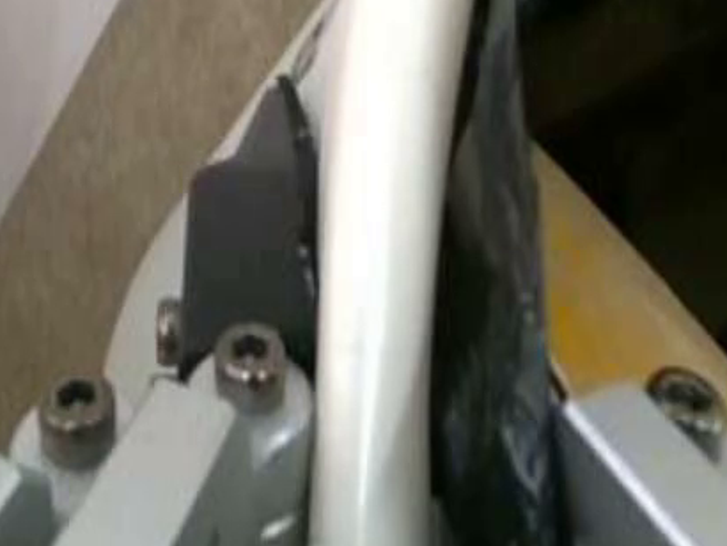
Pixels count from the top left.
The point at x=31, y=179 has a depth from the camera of 19 inches.
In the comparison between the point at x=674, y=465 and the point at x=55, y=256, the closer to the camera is the point at x=674, y=465.
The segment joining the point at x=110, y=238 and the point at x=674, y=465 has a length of 18 inches.
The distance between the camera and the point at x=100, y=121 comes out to 21 inches.
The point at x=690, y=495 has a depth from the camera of 3 inches.
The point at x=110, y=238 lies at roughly 20 inches from the camera.
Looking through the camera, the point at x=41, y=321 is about 19 inches away.
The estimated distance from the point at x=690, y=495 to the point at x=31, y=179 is 18 inches.
